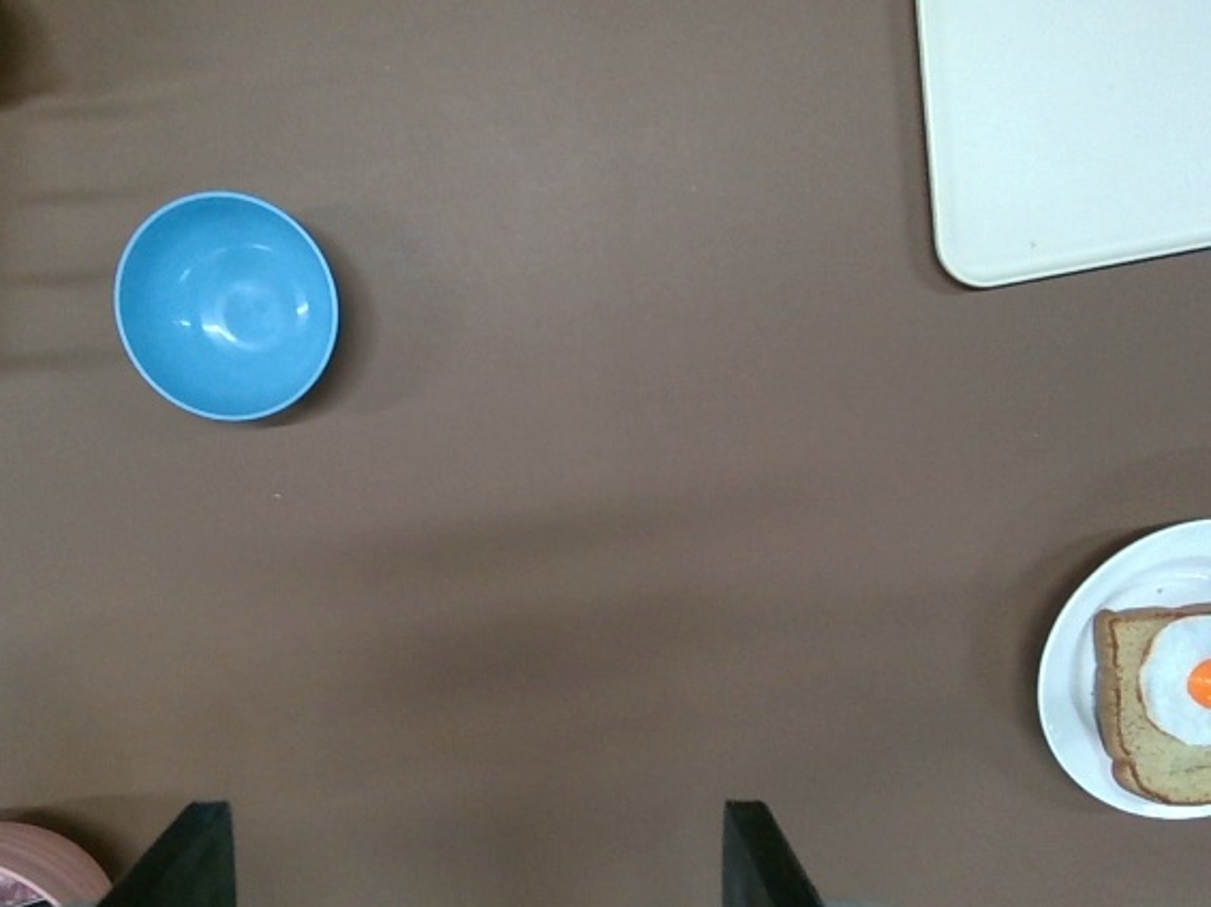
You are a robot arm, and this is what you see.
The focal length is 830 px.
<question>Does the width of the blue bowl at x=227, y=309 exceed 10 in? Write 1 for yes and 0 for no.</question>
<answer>0</answer>
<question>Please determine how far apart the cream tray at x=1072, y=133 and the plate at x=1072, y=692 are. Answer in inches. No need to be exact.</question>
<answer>15 in.</answer>
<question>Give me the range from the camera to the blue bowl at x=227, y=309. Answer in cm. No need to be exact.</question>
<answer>54 cm.</answer>
